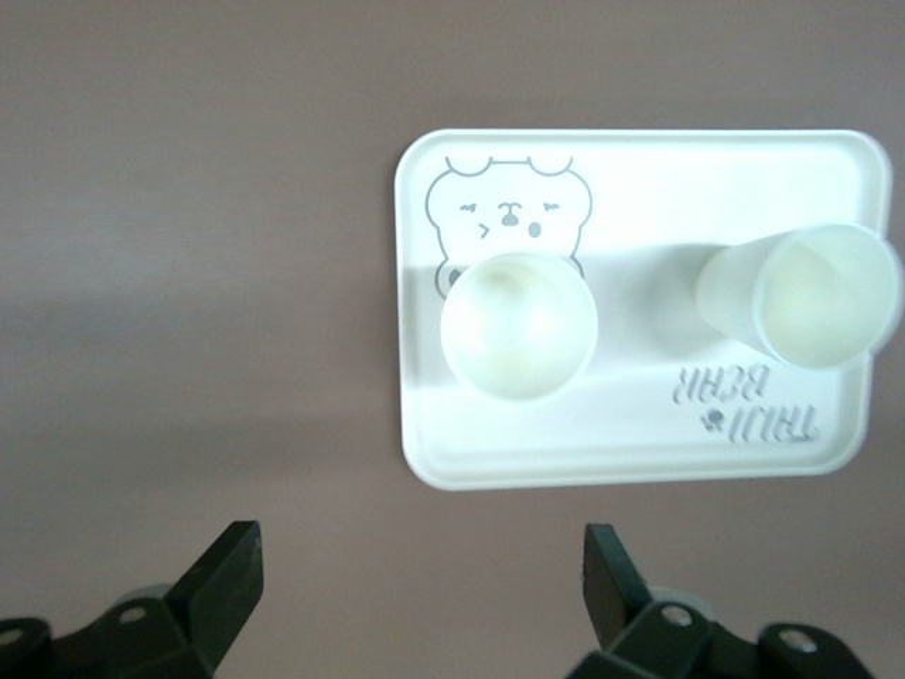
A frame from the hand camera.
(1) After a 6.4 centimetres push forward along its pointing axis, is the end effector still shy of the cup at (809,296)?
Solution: Yes
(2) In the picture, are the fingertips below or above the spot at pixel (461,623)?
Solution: Above
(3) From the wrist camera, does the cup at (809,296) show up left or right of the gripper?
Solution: Right
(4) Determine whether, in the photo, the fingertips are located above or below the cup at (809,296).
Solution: Below
